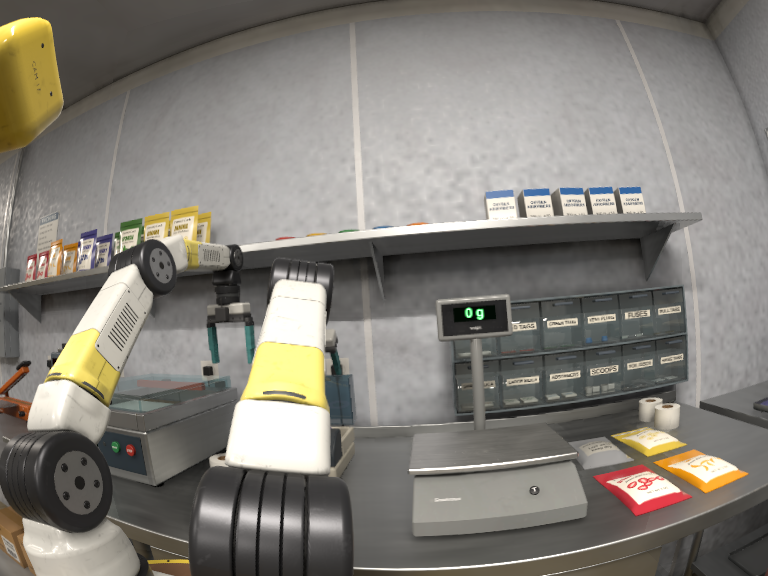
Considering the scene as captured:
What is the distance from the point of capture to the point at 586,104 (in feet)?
3.919

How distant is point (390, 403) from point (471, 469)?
602 mm

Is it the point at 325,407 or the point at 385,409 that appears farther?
the point at 385,409

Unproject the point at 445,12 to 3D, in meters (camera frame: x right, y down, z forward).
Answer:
(0.261, -1.170, 1.302)

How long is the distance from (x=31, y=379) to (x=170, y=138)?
157.5 centimetres

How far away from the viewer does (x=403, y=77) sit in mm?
1293

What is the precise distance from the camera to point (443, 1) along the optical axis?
1.313 metres

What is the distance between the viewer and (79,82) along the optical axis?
1426 mm

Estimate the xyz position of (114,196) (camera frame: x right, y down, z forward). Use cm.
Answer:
(-126.3, -42.9, 143.2)

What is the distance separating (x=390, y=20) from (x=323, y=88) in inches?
17.28

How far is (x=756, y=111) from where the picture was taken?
1.012 meters

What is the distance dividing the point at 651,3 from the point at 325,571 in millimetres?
2277

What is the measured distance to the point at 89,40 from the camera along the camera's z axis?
45.88 inches

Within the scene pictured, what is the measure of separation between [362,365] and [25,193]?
7.773 ft

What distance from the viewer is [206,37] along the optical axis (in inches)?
55.99

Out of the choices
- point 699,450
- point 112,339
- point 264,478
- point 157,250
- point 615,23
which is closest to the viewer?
point 264,478

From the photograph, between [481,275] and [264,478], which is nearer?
[264,478]

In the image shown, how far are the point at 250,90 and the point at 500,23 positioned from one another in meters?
1.089

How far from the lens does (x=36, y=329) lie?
145.6 cm

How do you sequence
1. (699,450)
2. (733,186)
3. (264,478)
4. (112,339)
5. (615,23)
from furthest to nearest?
(615,23), (733,186), (699,450), (112,339), (264,478)

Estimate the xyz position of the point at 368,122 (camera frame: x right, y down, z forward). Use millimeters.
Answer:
(-56, -603, 1292)

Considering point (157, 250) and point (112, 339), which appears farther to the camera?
point (157, 250)

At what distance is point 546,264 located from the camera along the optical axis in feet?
3.837
